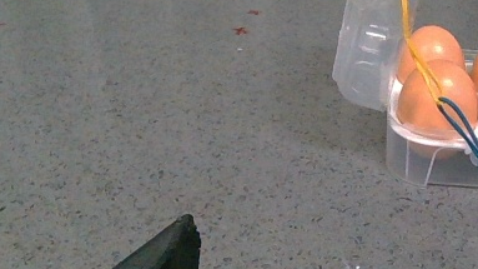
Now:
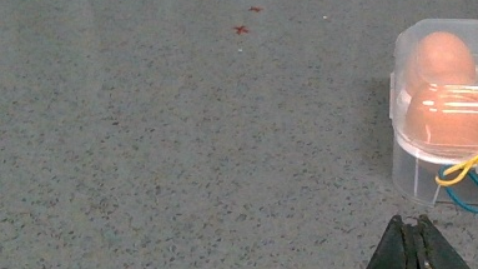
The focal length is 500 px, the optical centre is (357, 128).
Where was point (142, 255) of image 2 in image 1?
[147, 232]
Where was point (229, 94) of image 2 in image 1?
[228, 88]
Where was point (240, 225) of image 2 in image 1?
[240, 205]
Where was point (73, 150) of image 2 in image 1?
[79, 139]
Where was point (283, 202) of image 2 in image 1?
[281, 184]
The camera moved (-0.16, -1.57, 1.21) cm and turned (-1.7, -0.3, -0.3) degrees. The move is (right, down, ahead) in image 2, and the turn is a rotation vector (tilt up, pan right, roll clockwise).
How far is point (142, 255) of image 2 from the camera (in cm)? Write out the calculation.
In image 1: (147, 232)
Lens distortion: small
With the camera's turn undone = (147, 232) rotated by (1.7, 0.3, 0.3) degrees = (151, 215)
Shift in y = 215 - 255 = -40 px
Pixels from centre = 215 - 128 = 87 px
Depth = (focal length × move down - pixels from centre × move ahead) / shift = (500 × (-1.57) - 87 × 1.21) / (-40) = (-785 - 105.27) / (-40) = -890.27 / (-40) = 22.3 cm
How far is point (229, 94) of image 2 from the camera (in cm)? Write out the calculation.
In image 1: (228, 88)
Lens distortion: small
With the camera's turn undone = (228, 88) rotated by (1.7, 0.3, 0.3) degrees = (231, 72)
Shift in y = 72 - 94 = -22 px
Pixels from centre = 72 - 128 = -56 px
Depth = (focal length × move down - pixels from centre × move ahead) / shift = (500 × (-1.57) - (-56) × 1.21) / (-22) = (-785 - (-67.76)) / (-22) = -717.24 / (-22) = 32.6 cm
